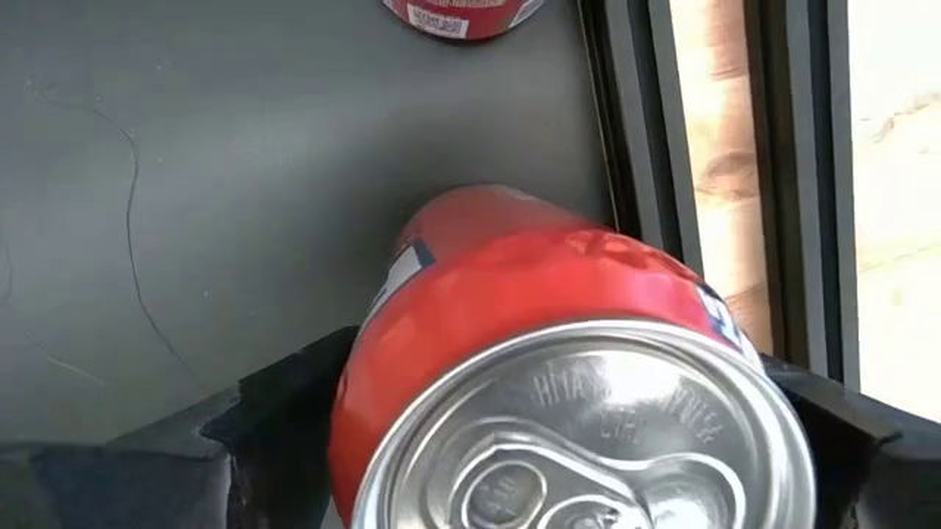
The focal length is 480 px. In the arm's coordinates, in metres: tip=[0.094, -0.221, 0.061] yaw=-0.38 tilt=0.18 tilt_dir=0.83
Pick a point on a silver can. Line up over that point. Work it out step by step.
Silver can: pixel (606, 426)
Where the gripper would land: (523, 347)
Gap right in the picture ≈ 0.003 m
Gap up in the picture ≈ 0.008 m, after correcting for the viewing angle (in raw pixels, the point is below the landing spot)
Picture right, in the arm's axes = (cos(yaw), sin(yaw)) = (cos(-0.38), sin(-0.38)) = (0.929, -0.371)
Picture up, in the arm's axes = (-sin(yaw), cos(yaw)) = (0.371, 0.929)
Move = gap right · picture right + gap up · picture up = 0.003 · (0.929, -0.371) + 0.008 · (0.371, 0.929) = (0.006, 0.006) m
New position = tip + move = (0.094, -0.221) + (0.006, 0.006) = (0.100, -0.215) m
Distance to move = √(0.006² + 0.006²) = 0.008 m
Lined up already (within 0.02 m)? 0.008 < 0.02, so yes
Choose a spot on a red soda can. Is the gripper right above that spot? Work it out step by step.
Red soda can: pixel (560, 401)
Where the gripper would land: (523, 347)
Gap right in the picture ≈ -0.004 m
Gap up in the picture ≈ 0.012 m, after correcting for the viewing angle (in raw pixels, the point is below the landing spot)
Picture right, in the arm's axes = (cos(yaw), sin(yaw)) = (cos(-0.38), sin(-0.38)) = (0.929, -0.371)
Picture up, in the arm's axes = (-sin(yaw), cos(yaw)) = (0.371, 0.929)
Move = gap right · picture right + gap up · picture up = -0.004 · (0.929, -0.371) + 0.012 · (0.371, 0.929) = (0.001, 0.013) m
New position = tip + move = (0.094, -0.221) + (0.001, 0.013) = (0.095, -0.208) m
Distance to move = √(0.001² + 0.013²) = 0.013 m
Lined up (within 0.02 m)? 0.013 < 0.02, so yes
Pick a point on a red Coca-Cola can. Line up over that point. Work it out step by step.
Red Coca-Cola can: pixel (485, 22)
Where the gripper would land: (523, 347)
Gap right in the picture ≈ -0.006 m
Gap up in the picture ≈ 0.080 m
Picture right, in the arm's axes = (cos(yaw), sin(yaw)) = (cos(-0.38), sin(-0.38)) = (0.929, -0.371)
Picture up, in the arm's axes = (-sin(yaw), cos(yaw)) = (0.371, 0.929)
Move = gap right · picture right + gap up · picture up = -0.006 · (0.929, -0.371) + 0.080 · (0.371, 0.929) = (0.024, 0.077) m
New position = tip + move = (0.094, -0.221) + (0.024, 0.077) = (0.118, -0.144) m
Distance to move = √(0.024² + 0.077²) = 0.081 m
Lined up already (within 0.02 m)? 0.081 ≥ 0.02, so no
